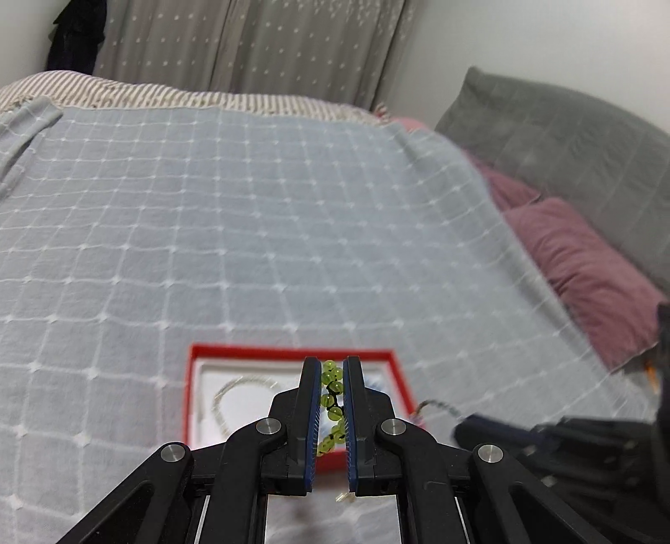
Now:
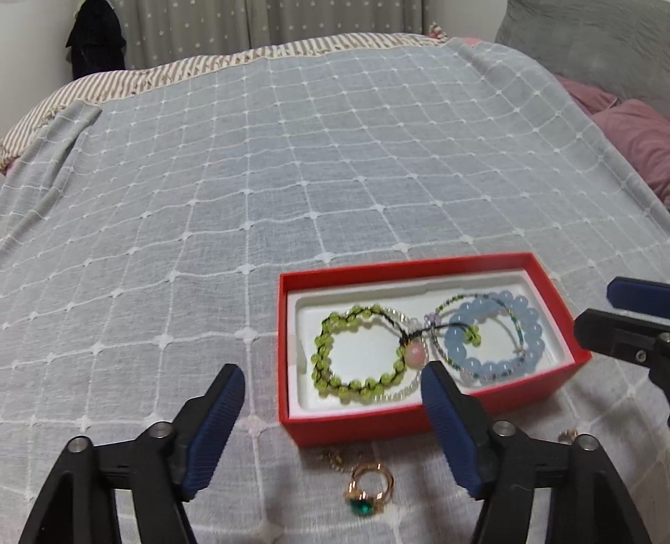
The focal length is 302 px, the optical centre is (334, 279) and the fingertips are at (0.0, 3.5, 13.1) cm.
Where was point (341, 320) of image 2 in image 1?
[233, 385]
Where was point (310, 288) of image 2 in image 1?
[212, 357]
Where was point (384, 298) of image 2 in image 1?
[268, 372]
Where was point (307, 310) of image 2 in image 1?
[209, 372]
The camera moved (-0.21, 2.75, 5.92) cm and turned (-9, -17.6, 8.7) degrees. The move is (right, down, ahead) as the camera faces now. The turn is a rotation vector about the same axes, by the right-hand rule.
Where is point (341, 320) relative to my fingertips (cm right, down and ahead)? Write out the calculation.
Match in image 1: (233, 385)
Lens distortion: too large to triangulate
Depth ≈ 17.0 cm
Right of the camera = (x − centre x) × depth / focal length = (341 − 334) × 17.0 / 302 = 0.4 cm
Down from the camera = (y − centre y) × depth / focal length = (320 − 279) × 17.0 / 302 = 2.3 cm
From the fingertips = (right, down, depth) − fingertips = (0.4, 2.3, 17.0) − (0.0, 3.5, 13.1) = (0.4, -1.2, 3.9) cm
Between the fingers? no
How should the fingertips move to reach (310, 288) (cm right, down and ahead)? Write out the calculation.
Match in image 1: (212, 357)
Lens distortion: too large to triangulate
Depth ≈ 18.3 cm
Right of the camera = (x − centre x) × depth / focal length = (310 − 334) × 18.3 / 302 = -1.5 cm
Down from the camera = (y − centre y) × depth / focal length = (288 − 279) × 18.3 / 302 = 0.5 cm
From the fingertips = (right, down, depth) − fingertips = (-1.5, 0.5, 18.3) − (0.0, 3.5, 13.1) = (-1.5, -3.0, 5.2) cm
Between the fingers? no
